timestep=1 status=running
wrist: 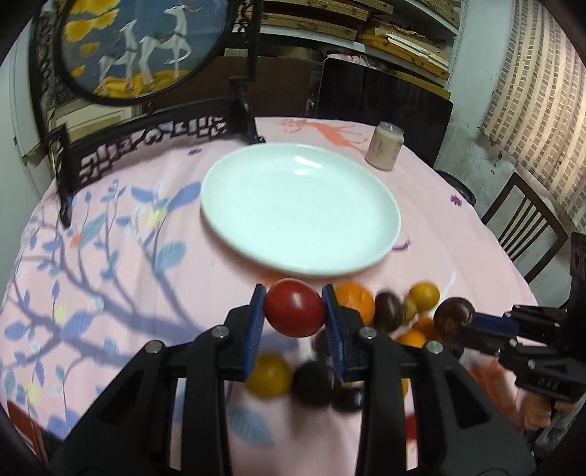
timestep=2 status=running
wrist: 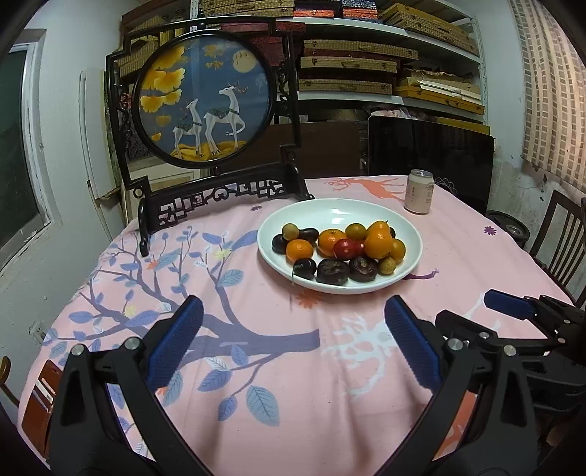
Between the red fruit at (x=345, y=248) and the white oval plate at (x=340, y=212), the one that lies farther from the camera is the white oval plate.
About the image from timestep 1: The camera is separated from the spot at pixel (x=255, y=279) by 215 millimeters.
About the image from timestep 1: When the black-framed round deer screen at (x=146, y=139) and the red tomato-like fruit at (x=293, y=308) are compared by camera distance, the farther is the black-framed round deer screen.
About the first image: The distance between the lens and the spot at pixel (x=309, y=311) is 100 millimeters.
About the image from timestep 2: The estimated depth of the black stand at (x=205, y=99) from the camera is 369 millimeters.
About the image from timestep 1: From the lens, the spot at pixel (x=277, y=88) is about 937 millimeters away.
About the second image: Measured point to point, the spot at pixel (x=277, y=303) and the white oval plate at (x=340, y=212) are 242 millimeters apart.
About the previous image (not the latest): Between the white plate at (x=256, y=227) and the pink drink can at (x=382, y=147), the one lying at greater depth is the pink drink can.
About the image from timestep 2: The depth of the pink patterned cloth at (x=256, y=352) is 206 millimeters.
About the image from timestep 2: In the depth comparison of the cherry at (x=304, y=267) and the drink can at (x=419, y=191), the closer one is the cherry.
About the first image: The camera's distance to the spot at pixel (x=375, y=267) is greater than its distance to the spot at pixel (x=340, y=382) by 116 millimeters.
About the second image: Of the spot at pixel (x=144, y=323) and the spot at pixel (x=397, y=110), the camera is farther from the spot at pixel (x=397, y=110).
